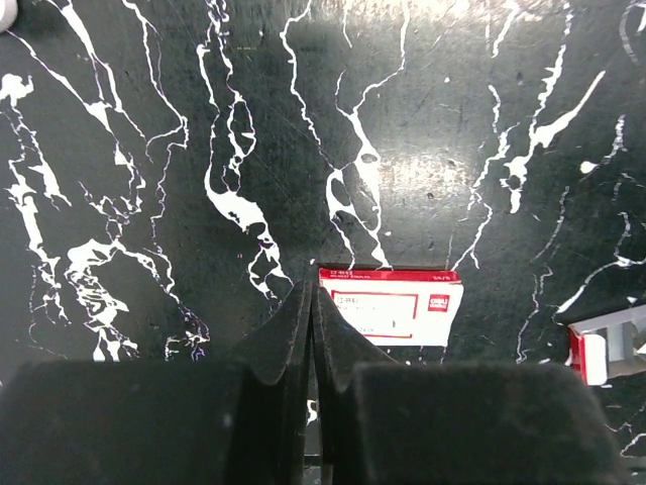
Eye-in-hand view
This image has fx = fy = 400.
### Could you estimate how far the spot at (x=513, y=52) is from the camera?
15.4 cm

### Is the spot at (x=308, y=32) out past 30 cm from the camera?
no

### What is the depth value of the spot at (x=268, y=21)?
15.0 cm

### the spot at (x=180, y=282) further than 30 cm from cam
no

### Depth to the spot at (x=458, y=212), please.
18.4 cm

